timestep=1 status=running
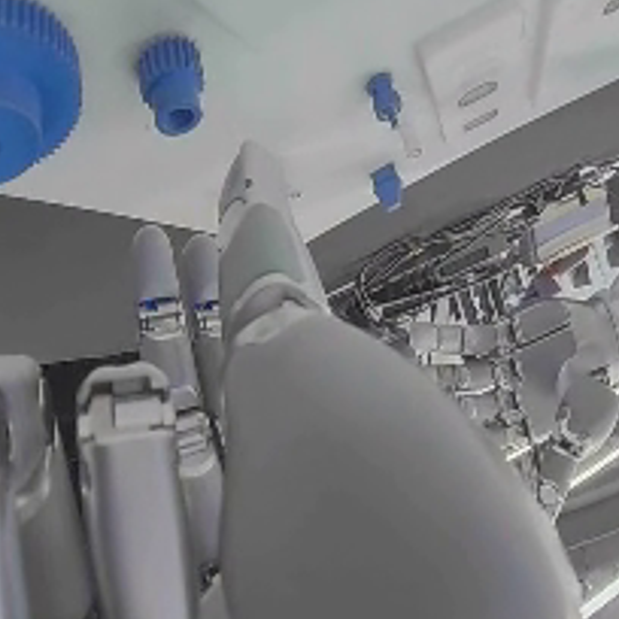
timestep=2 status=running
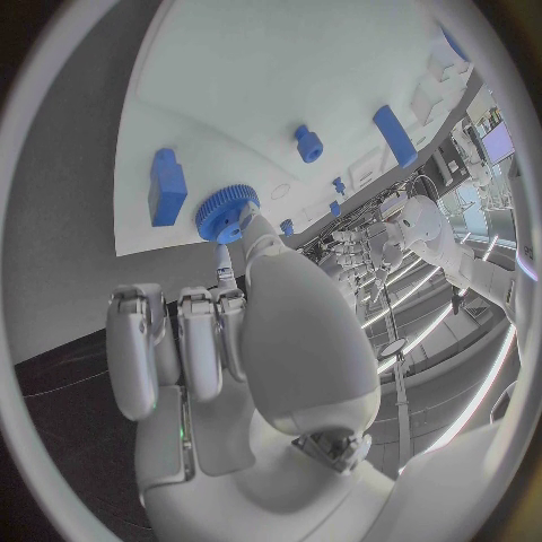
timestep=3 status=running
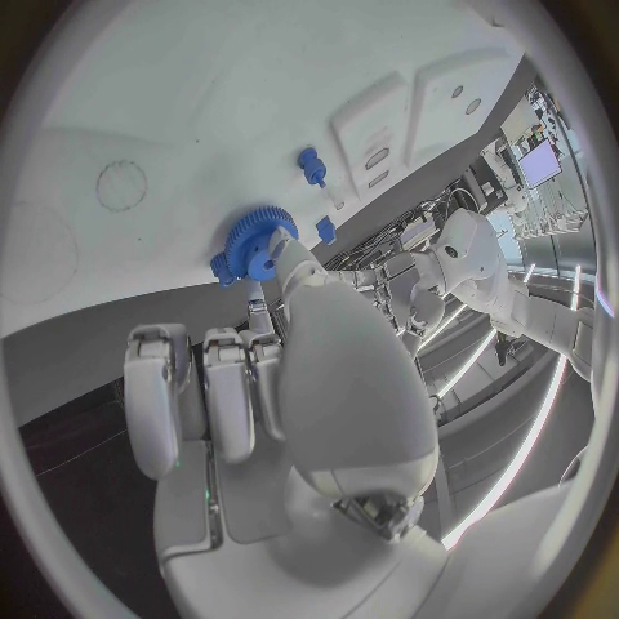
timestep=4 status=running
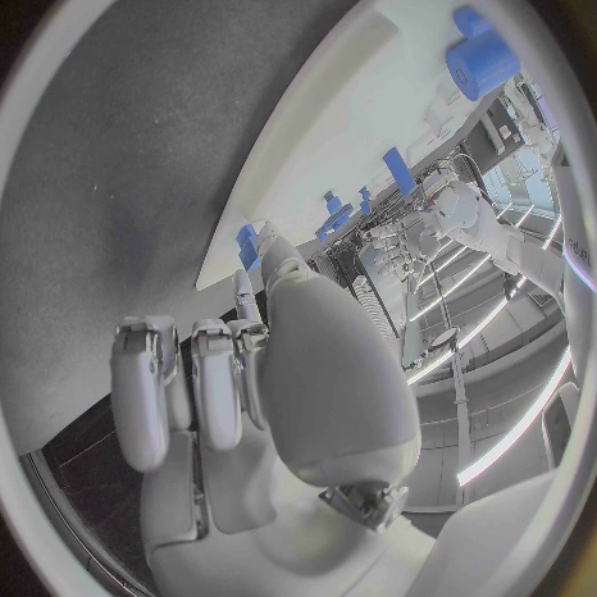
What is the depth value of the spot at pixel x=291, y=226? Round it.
20 centimetres

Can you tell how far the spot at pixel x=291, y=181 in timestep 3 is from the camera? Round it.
11 centimetres

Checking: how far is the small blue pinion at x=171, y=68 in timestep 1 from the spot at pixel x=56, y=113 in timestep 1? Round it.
4 centimetres

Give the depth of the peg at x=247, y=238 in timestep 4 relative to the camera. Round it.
13 centimetres

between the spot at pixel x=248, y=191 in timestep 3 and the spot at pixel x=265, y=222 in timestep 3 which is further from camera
the spot at pixel x=265, y=222 in timestep 3

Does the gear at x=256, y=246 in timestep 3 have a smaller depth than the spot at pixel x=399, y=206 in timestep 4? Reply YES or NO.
YES

